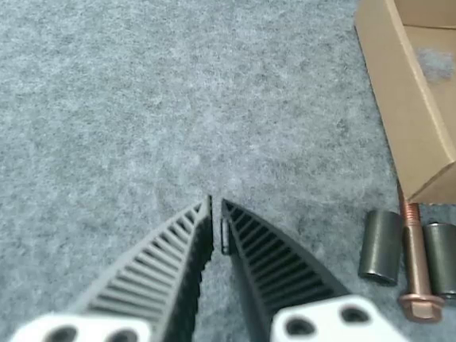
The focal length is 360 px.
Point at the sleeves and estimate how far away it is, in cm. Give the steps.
Position in the image: (380, 245)
Edge pixels: (376, 280), (387, 211)
Apparent size = √((387 − 376)² + (280 − 211)²) = 70 px
Real size ≈ 3.2 cm
Distance from the camera = focal length × real size ÷ apparent size = 360 × 3.2 ÷ 70 = 16.5 cm
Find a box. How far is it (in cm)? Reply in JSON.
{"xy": [413, 120], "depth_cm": 17.5}
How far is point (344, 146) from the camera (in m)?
0.200
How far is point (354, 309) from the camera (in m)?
0.077
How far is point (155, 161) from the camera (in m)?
0.182
